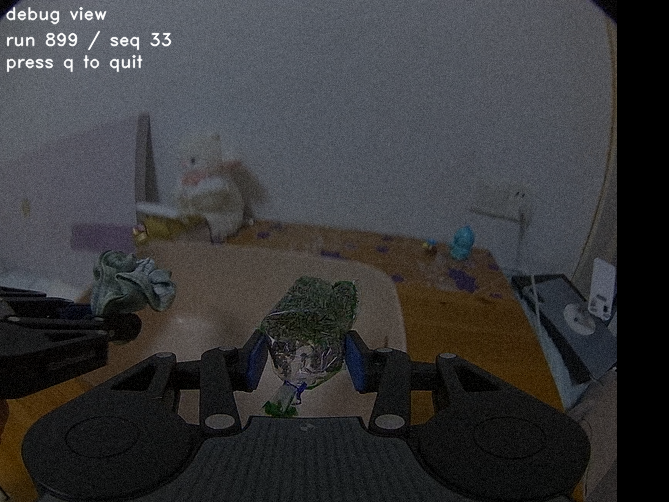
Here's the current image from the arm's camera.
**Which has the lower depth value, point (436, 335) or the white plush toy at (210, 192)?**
Point (436, 335)

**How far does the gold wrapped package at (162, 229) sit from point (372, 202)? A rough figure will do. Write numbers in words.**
Forty-four centimetres

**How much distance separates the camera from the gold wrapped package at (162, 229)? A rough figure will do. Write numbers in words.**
Fifty-one centimetres

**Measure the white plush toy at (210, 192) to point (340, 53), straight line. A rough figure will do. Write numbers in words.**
Thirty-nine centimetres

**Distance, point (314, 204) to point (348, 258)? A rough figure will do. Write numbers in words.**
Seventeen centimetres

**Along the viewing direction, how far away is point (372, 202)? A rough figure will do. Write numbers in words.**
Sixty-one centimetres

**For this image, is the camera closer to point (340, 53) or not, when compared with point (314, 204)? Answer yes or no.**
Yes

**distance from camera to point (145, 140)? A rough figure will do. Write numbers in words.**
Sixty centimetres

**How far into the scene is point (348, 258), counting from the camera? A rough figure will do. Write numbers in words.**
Fifty-four centimetres

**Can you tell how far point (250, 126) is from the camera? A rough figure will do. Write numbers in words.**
Fifty-seven centimetres

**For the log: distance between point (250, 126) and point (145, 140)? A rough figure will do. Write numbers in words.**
Thirty centimetres

